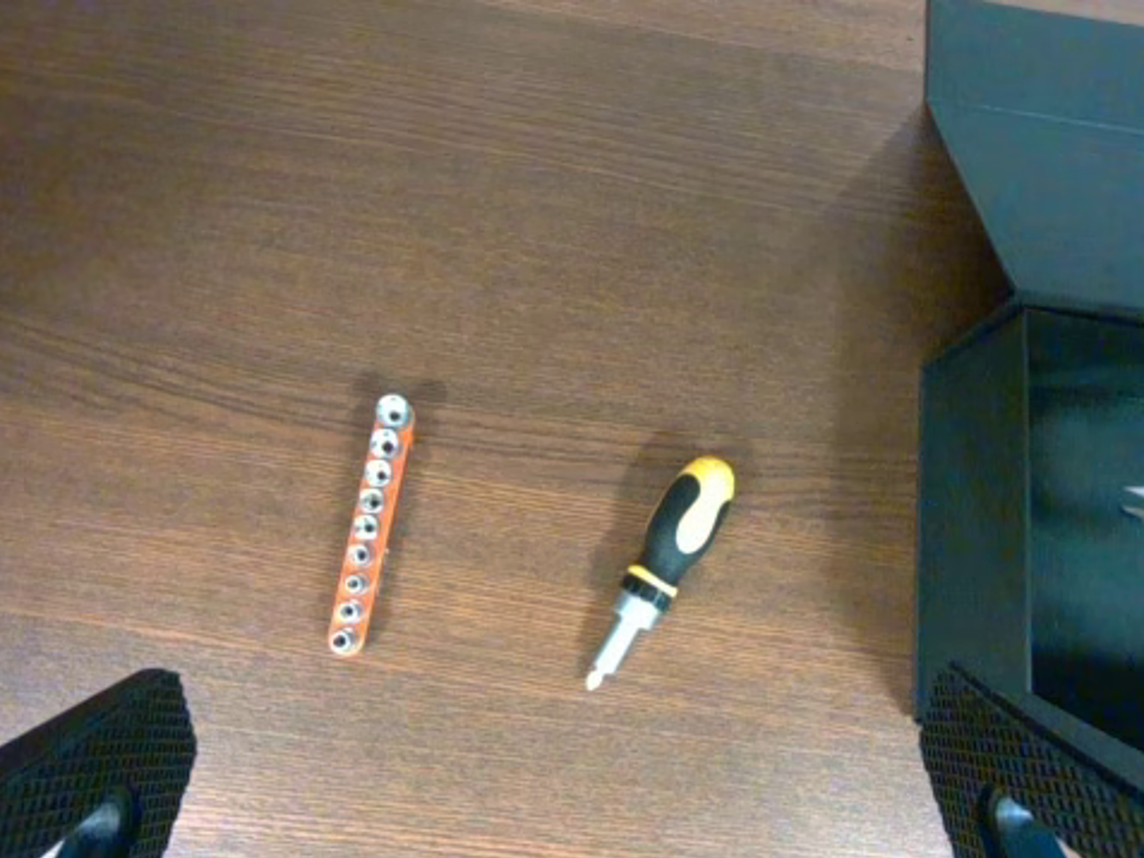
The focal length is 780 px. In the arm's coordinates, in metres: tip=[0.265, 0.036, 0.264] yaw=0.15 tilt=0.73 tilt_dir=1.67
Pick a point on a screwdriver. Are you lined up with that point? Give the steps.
Screwdriver: at (696, 499)
Where the gripper would land, going straight down: (532, 667)
Offset right in the picture: about 0.072 m
Offset up in the picture: about 0.074 m
Picture right, in the arm's axes = (cos(yaw), sin(yaw)) = (cos(0.15), sin(0.15)) = (0.989, 0.149)
Picture up, in the arm's axes = (-sin(yaw), cos(yaw)) = (-0.149, 0.989)
Move = offset right * picture right + offset up * picture up = 0.072 * (0.989, 0.149) + 0.074 * (-0.149, 0.989) = (0.060, 0.084) m
Goal = tip + move = (0.265, 0.036) + (0.060, 0.084) = (0.325, 0.120) m
Distance to move = sqrt(0.060^2 + 0.084^2) = 0.103 m
Lined up (within 0.02 m)? 0.103 >= 0.02, so no
